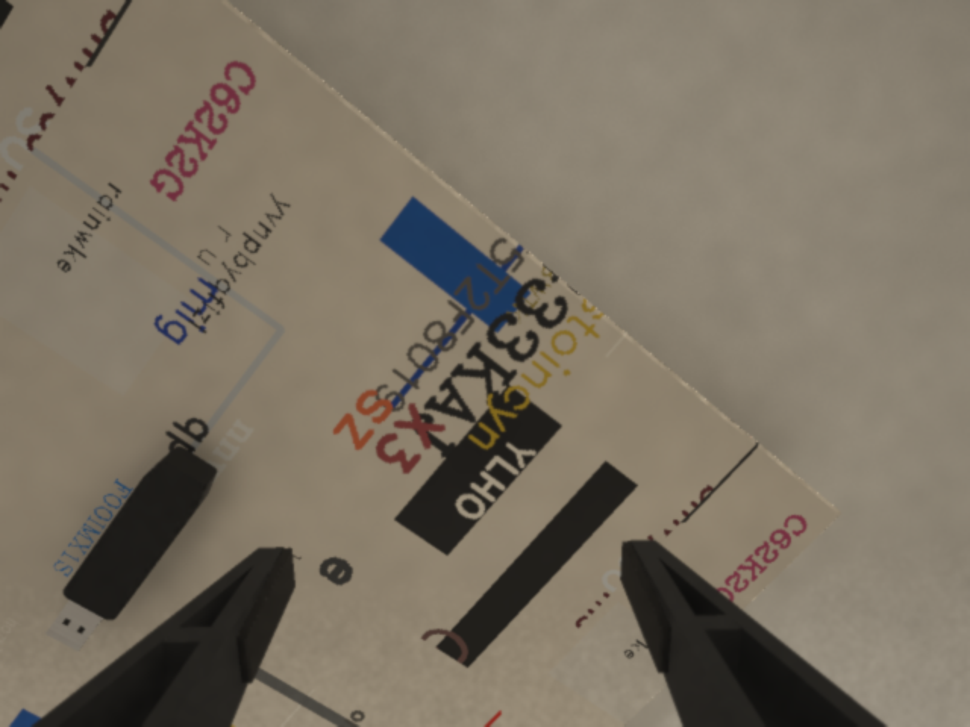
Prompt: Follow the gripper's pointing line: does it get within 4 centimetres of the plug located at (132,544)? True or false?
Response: False.

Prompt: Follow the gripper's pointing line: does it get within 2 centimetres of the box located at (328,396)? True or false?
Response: False.

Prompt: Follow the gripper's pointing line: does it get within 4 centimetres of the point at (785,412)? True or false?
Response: False.

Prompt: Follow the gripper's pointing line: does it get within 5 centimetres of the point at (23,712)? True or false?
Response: False.

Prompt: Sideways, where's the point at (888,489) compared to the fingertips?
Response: 12.3 centimetres right.

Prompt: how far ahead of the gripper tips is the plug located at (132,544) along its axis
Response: 1.3 centimetres.

